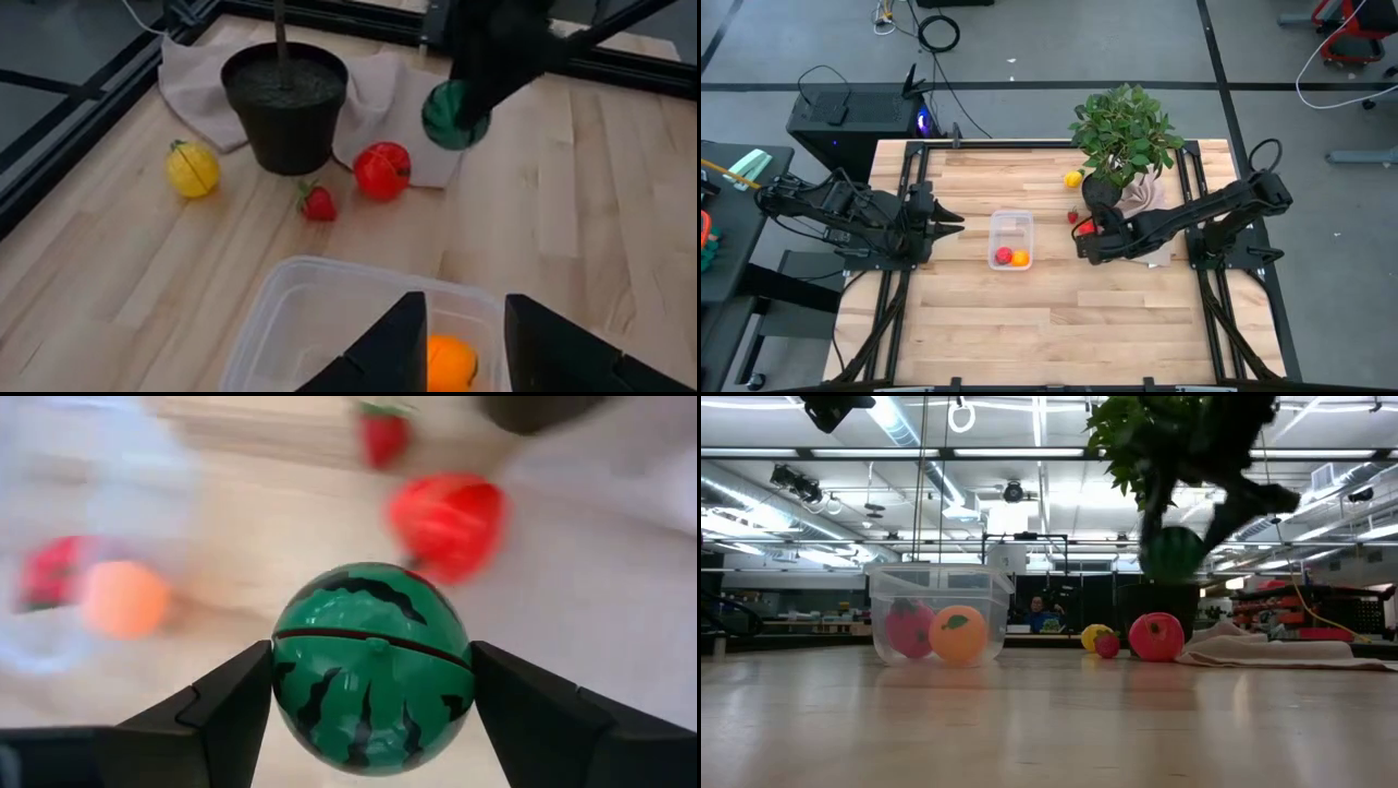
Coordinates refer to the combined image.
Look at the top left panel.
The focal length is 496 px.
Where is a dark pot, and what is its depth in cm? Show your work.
Pixel: (286, 103)
Edges: (273, 46), (319, 167)
Size in the image = √((319 - 273)² + (167 - 46)²) = 129 px
True size ≈ 13.2 cm
Distance from the camera = focal length × true size / size in the image = 496 × 13.2 / 129 = 50.8 cm
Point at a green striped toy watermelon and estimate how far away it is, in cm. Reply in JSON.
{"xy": [455, 117], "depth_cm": 42.1}
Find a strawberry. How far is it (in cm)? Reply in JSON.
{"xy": [319, 200], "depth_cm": 47.7}
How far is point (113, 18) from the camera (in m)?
2.231
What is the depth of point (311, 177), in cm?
52.9
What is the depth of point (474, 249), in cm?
49.1
